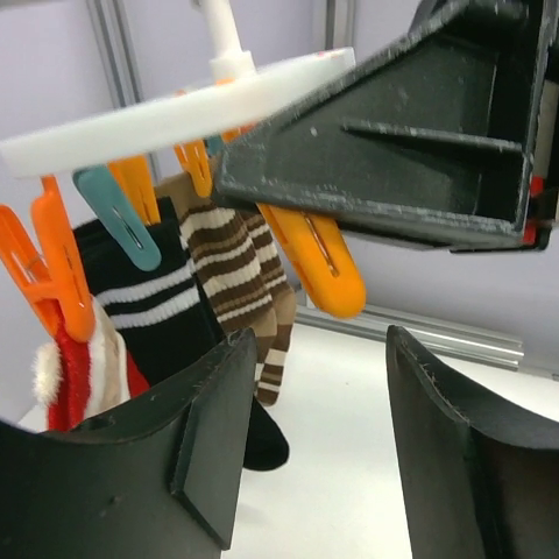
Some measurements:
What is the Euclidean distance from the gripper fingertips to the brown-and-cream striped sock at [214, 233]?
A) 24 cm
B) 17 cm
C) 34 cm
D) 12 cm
A) 24 cm
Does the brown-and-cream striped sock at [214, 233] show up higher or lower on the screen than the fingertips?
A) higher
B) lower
A) higher
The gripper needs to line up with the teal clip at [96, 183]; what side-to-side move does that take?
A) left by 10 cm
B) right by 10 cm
A) left by 10 cm
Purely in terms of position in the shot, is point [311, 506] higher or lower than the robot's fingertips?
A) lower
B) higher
A) lower
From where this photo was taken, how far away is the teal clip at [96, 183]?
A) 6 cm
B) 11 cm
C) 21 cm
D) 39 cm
C) 21 cm
